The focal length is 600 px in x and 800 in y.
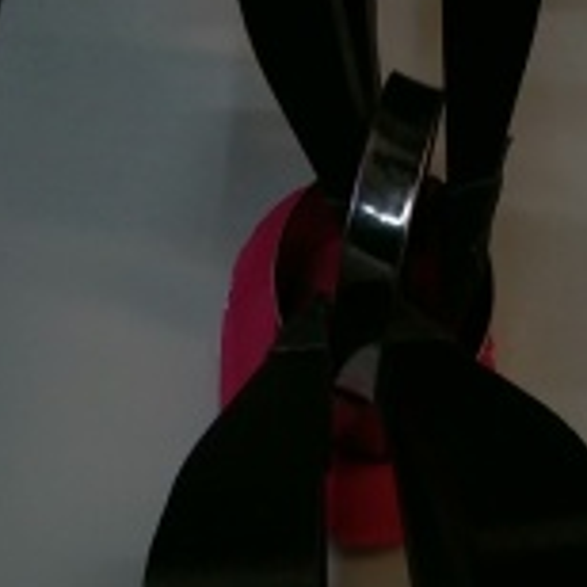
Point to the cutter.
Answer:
[386,169]

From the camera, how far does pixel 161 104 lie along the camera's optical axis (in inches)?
7.94

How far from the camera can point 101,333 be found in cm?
17.8

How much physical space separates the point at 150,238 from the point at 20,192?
0.043 m

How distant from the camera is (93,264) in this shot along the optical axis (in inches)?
7.27

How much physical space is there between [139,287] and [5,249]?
0.042m

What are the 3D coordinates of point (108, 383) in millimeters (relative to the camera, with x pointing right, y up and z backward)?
(-52, -19, -174)

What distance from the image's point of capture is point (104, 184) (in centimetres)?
19.3

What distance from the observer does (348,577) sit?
0.498 feet

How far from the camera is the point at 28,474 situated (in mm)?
166

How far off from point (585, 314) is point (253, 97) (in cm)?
11.9

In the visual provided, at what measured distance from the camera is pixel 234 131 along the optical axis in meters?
0.200

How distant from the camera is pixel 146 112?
0.201 meters

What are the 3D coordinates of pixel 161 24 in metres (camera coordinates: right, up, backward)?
(-0.045, 0.070, -0.212)

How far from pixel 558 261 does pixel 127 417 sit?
0.432 feet

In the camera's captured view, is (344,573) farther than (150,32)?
No

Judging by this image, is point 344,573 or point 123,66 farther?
point 123,66
